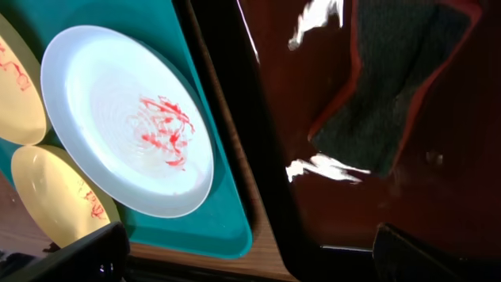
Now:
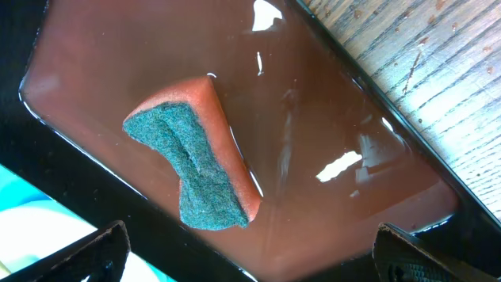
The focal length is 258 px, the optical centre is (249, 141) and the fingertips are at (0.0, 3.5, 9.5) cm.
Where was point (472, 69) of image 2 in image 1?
out of view
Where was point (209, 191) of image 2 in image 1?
[386, 128]
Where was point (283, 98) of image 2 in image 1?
out of view
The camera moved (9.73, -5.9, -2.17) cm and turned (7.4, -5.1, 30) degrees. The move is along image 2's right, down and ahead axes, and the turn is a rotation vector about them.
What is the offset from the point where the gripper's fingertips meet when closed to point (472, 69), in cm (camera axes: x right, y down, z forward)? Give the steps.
In image 1: out of view, so can't triangulate
Depth by eye ≈ 12.2 cm
Right of the camera ≈ 10.7 cm
Down from the camera ≈ -3.5 cm
From the fingertips = (right, down, depth) - fingertips = (10.7, -3.5, 12.2) - (0.0, 3.5, 9.5) = (10.7, -7.0, 2.7) cm
Between the fingers? no
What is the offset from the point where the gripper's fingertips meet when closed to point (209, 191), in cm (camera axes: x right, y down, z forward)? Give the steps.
In image 1: (386, 128)
Lens distortion: small
With the camera's turn undone = (386, 128) rotated by (-7.4, 5.1, -30) degrees = (396, 85)
Shift in x = 396 - 209 = 187 px
Pixels from centre = 396 - 249 = 147 px
Depth = (focal length · move right - pixels from centre · move ahead) / shift = (258 · 9.73 - 147 · (-2.17)) / 187 = (2510.34 - (-318.99)) / 187 = 2829.33 / 187 = 15.1 cm
Right of the camera = (x - centre x) · depth / focal length = (209 - 249) · 15.1 / 258 = -2.3 cm
Down from the camera = (y - centre y) · depth / focal length = (191 - 141) · 15.1 / 258 = 2.9 cm
From the fingertips = (right, down, depth) - fingertips = (-2.3, 2.9, 15.1) - (0.0, 3.5, 9.5) = (-2.3, -0.6, 5.6) cm
Between the fingers? no
